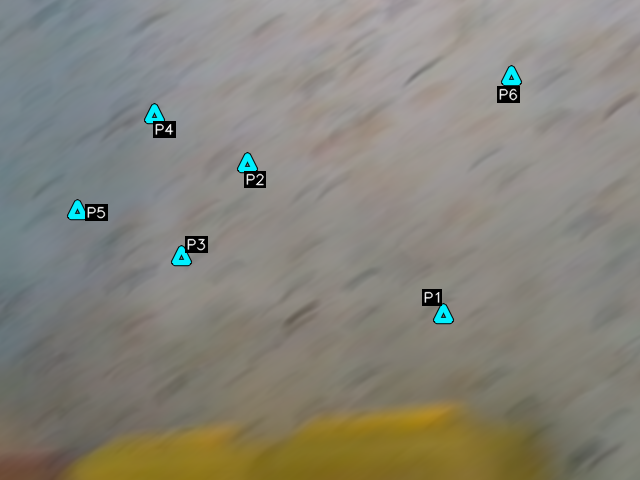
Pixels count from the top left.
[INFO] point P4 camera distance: 13.9 cm
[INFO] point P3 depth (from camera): 13.3 cm
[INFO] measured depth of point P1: 10.9 cm
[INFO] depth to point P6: 11.0 cm
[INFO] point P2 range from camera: 12.9 cm
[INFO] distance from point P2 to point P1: 4.0 cm
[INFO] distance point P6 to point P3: 5.7 cm
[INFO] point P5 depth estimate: 14.5 cm
